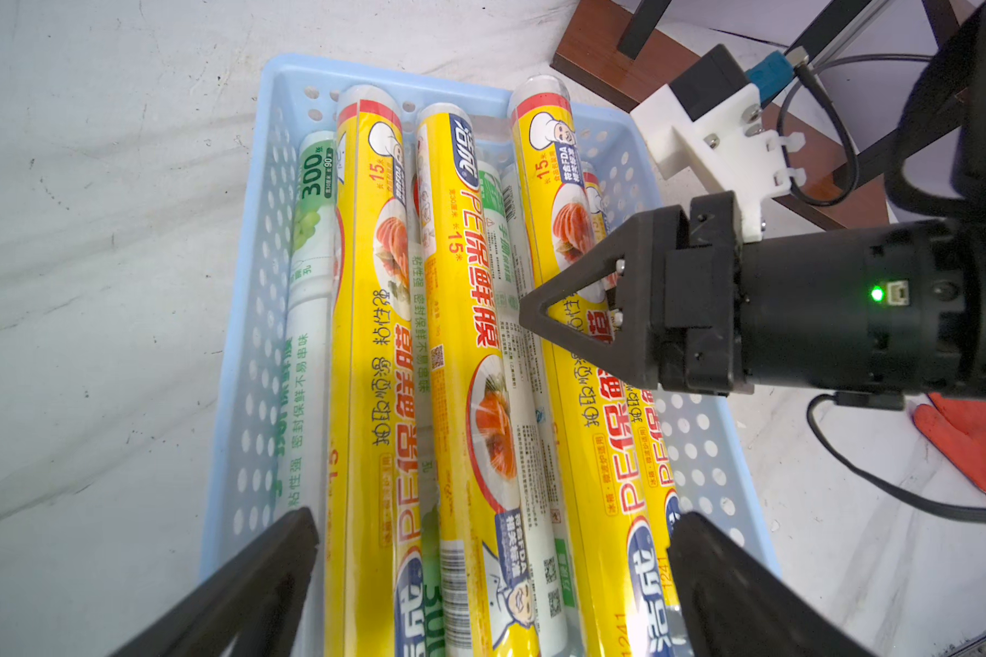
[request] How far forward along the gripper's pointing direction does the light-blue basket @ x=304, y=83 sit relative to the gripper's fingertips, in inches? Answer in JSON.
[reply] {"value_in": 7.9}
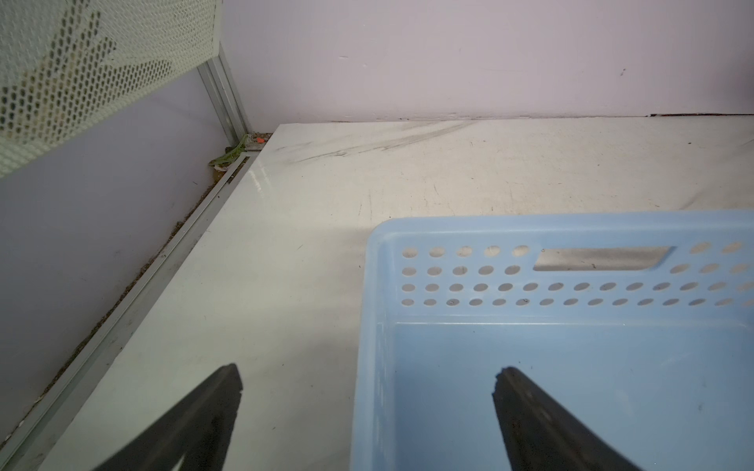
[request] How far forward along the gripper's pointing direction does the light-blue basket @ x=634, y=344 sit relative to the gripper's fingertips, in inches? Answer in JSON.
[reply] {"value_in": 2.4}
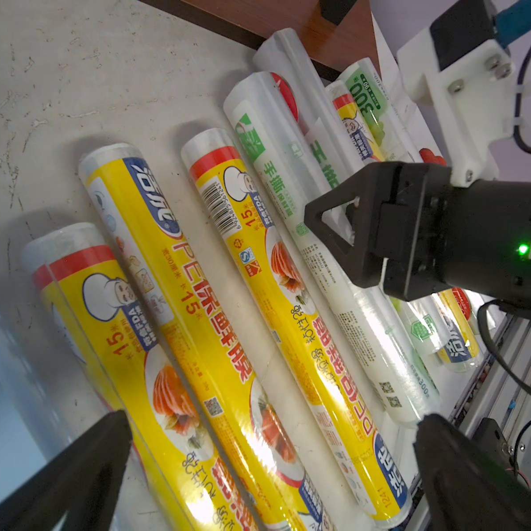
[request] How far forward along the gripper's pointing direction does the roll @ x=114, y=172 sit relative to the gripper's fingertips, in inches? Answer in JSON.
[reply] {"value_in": 4.6}
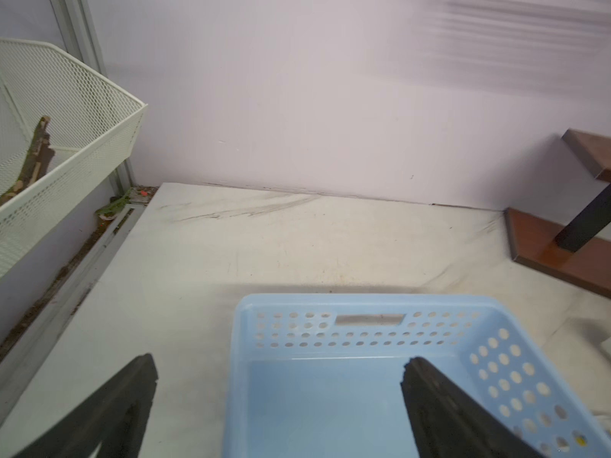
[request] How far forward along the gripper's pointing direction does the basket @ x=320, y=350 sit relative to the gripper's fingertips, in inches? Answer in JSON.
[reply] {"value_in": 5.0}
